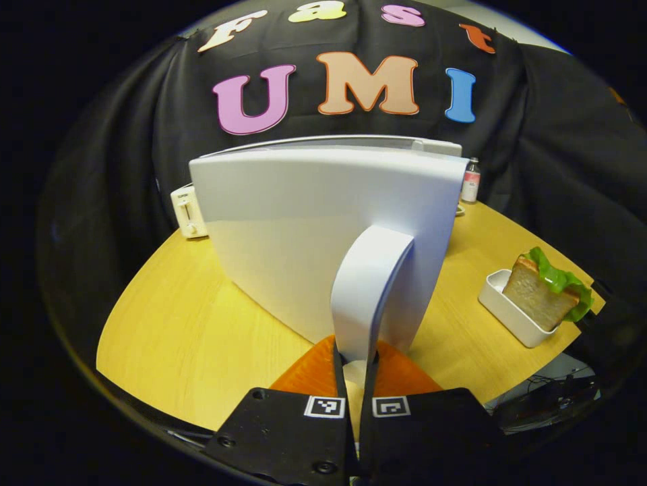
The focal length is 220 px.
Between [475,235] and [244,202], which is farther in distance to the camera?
[475,235]

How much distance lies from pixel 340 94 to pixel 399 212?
2.308 ft

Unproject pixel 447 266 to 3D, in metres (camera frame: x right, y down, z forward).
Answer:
(0.231, 0.049, 0.353)

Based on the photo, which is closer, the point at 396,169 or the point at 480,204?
the point at 396,169

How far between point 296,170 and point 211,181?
5.49 inches

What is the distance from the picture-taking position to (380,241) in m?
0.086

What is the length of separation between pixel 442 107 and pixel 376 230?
81.1 centimetres

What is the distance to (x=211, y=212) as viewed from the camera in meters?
0.240

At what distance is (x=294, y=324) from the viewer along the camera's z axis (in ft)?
0.755

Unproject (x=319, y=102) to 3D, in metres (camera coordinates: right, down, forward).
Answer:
(-0.034, -0.515, 0.565)

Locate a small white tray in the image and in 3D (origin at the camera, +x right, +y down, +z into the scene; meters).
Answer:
(505, 314), at (0.244, 0.112, 0.200)

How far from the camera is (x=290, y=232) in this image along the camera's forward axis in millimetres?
141

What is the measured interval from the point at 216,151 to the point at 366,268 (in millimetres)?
803

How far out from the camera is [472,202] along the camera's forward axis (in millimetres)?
602

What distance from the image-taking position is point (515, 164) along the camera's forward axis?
24.03 inches

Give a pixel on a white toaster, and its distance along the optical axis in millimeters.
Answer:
(187, 210), 506 millimeters

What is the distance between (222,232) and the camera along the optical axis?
24.2 centimetres

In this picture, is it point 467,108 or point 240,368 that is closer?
point 240,368

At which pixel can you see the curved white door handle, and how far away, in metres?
(368, 289), 0.080 metres

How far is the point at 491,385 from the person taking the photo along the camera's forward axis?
5.37 inches
